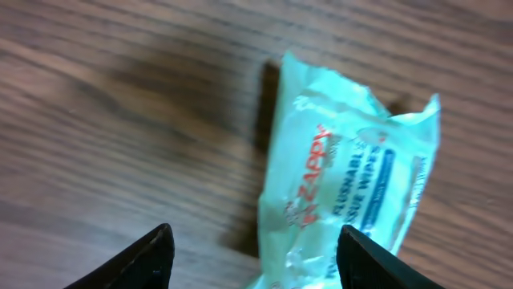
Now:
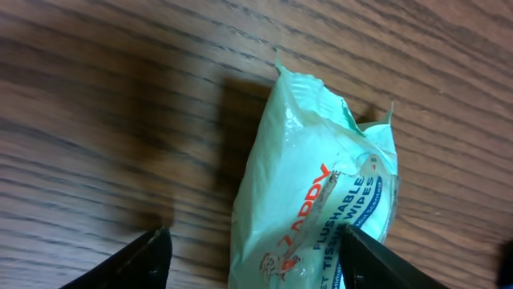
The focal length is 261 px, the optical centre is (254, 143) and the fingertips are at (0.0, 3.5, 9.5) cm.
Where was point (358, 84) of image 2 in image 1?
[399, 80]
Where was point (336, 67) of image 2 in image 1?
[377, 66]
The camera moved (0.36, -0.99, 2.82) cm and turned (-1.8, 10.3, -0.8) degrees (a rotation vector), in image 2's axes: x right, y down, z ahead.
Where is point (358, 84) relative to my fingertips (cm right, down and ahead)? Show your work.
Same point in image 1: (399, 80)
Lens distortion: small
With the camera's turn undone = (399, 80) rotated by (1.8, -10.3, 0.8) degrees = (344, 78)
Parallax in x = 344 − 358 = -14 px
Pixels from centre = 344 − 254 = 90 px
Depth = (focal length × move right − pixels from centre × move ahead) ÷ parallax = (261 × 0.36 − 90 × 2.82) ÷ (-14) = (93.96 − 253.8) ÷ (-14) = -159.84 ÷ (-14) = 11.4 cm
Right of the camera = (x − centre x) × depth ÷ focal length = (358 − 254) × 11.4 ÷ 261 = 4.5 cm
Down from the camera = (y − centre y) × depth ÷ focal length = (84 − 143) × 11.4 ÷ 261 = -2.6 cm
From the fingertips = (right, down, depth) − fingertips = (4.5, -2.6, 11.4) − (0.0, 3.5, 9.5) = (4.5, -6.1, 1.9) cm
Is that point where the fingertips would close? no
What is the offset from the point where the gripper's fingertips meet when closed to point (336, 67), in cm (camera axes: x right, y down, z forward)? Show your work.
Same point in image 1: (377, 66)
Lens distortion: small, but the shift is too small to rely on once the turn is undone
Depth ≈ 11.3 cm
Right of the camera = (x − centre x) × depth ÷ focal length = (336 − 254) × 11.3 ÷ 261 = 3.6 cm
Down from the camera = (y − centre y) × depth ÷ focal length = (67 − 143) × 11.3 ÷ 261 = -3.3 cm
From the fingertips = (right, down, depth) − fingertips = (3.6, -3.3, 11.3) − (0.0, 3.5, 9.5) = (3.6, -6.8, 1.8) cm
Is that point where the fingertips would close? no
